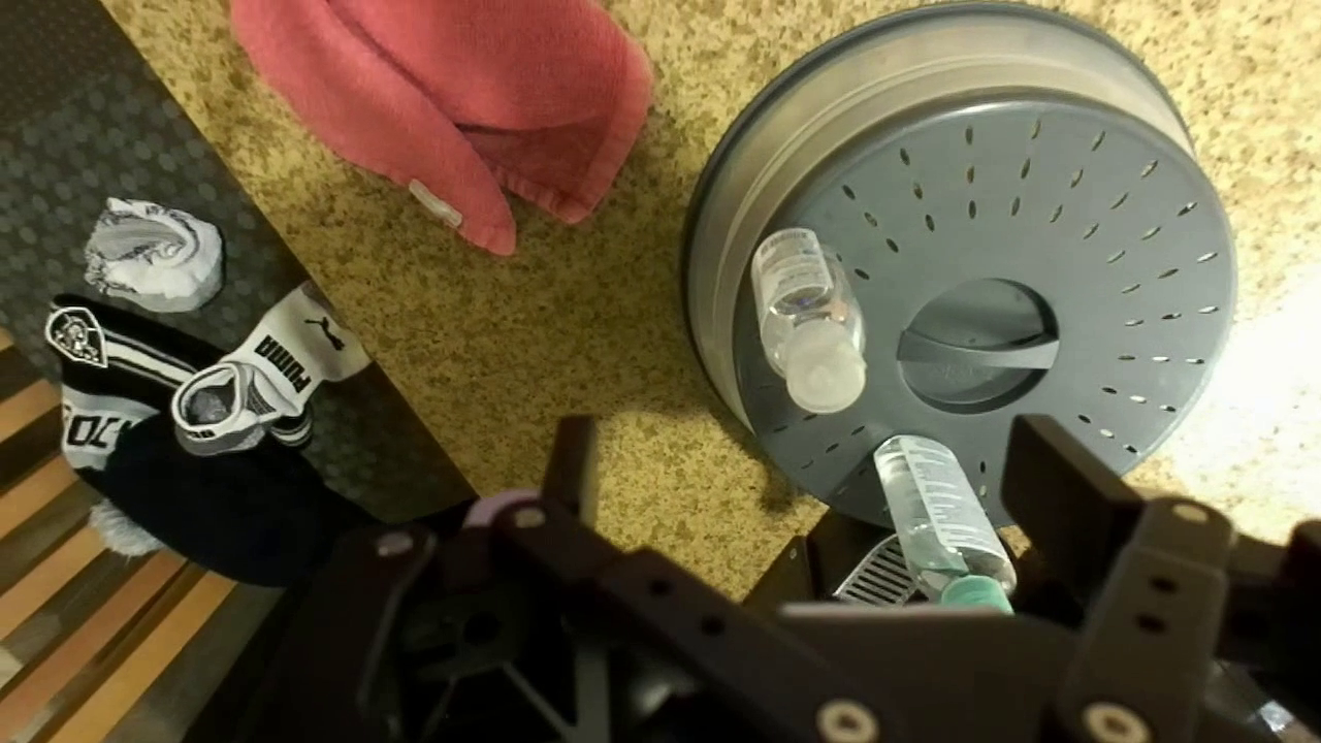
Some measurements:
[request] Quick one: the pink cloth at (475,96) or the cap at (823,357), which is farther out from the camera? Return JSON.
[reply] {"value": "pink cloth"}
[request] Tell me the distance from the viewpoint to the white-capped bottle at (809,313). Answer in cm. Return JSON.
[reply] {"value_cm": 24.6}
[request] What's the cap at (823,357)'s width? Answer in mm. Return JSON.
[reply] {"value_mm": 24}
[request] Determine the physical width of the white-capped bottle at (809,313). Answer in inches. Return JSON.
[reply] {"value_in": 1.3}
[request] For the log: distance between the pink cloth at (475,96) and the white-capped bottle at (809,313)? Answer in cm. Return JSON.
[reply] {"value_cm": 18.6}
